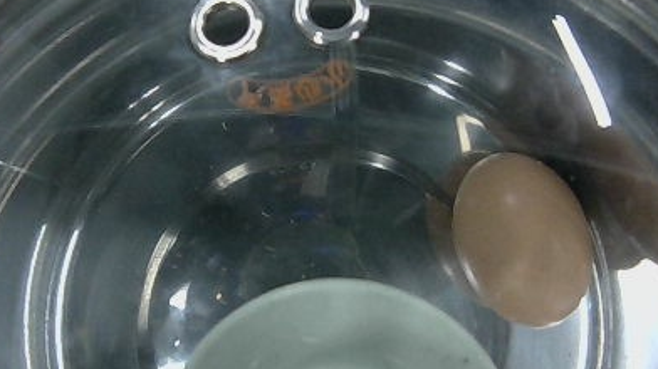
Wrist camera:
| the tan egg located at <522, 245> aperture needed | 4.0 cm |
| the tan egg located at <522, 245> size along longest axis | 5.7 cm |
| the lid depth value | 25.0 cm |
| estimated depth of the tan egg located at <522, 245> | 24.3 cm |
